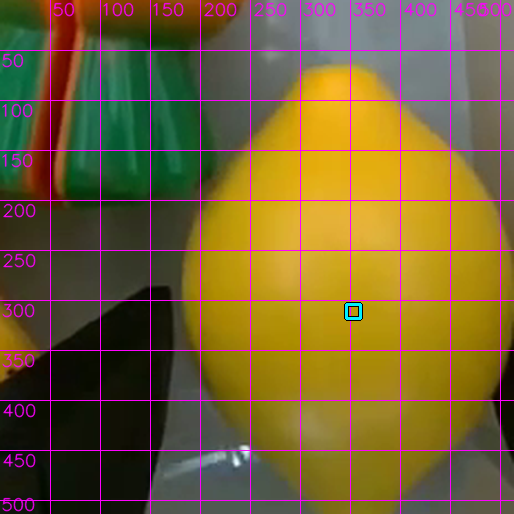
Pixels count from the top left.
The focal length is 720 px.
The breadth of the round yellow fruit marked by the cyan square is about 0.041 meters.
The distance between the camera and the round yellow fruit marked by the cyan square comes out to 0.075 meters.
